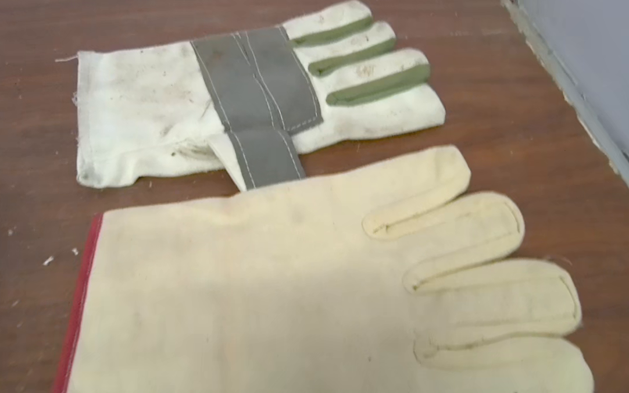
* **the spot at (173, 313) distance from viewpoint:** 18.7 cm
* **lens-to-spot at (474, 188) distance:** 25.5 cm
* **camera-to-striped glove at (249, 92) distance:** 28.7 cm
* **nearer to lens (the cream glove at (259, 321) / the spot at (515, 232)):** the cream glove at (259, 321)
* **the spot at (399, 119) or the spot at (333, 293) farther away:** the spot at (399, 119)
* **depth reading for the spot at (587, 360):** 19.6 cm
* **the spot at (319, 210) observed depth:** 22.5 cm
